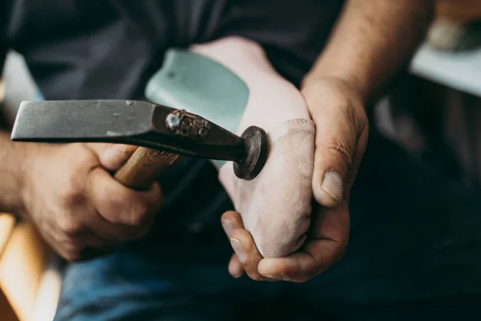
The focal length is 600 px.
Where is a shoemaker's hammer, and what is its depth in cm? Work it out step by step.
Pixel: (141, 132)
Endpoints: (16, 117), (266, 153)
Apparent size = √((266 - 16)² + (153 - 117)²) = 253 px
True size ≈ 14.0 cm
Depth = focal length · true size / apparent size = 600 · 14.0 / 253 = 33.2 cm
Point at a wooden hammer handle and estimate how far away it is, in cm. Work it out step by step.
Pixel: (144, 168)
Endpoints: (117, 180), (175, 154)
Apparent size = √((175 - 117)² + (180 - 154)²) = 64 px
True size ≈ 4.2 cm
Depth = focal length · true size / apparent size = 600 · 4.2 / 64 = 39.4 cm
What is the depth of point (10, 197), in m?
0.47
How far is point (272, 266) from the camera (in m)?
0.36
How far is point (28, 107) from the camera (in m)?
0.34
